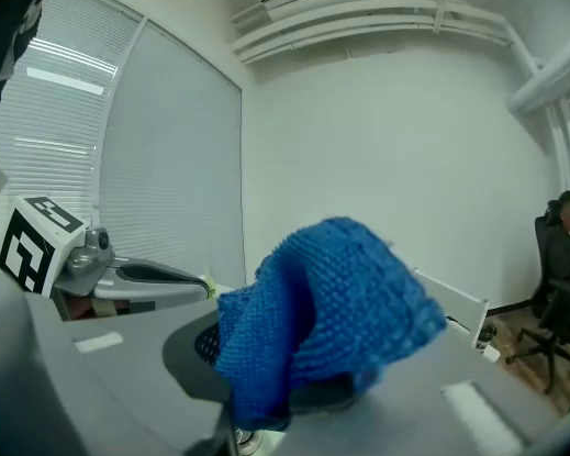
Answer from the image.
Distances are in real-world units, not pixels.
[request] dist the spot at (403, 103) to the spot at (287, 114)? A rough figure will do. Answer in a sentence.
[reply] The spot at (287, 114) lies at a distance from the spot at (403, 103) of about 1.1 m.
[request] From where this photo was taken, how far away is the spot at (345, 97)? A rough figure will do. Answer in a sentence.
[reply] The range from the camera to the spot at (345, 97) is 1.2 m.
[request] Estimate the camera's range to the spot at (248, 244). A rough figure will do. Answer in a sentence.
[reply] Relative to the camera, the spot at (248, 244) sits at a depth of 1.6 m.
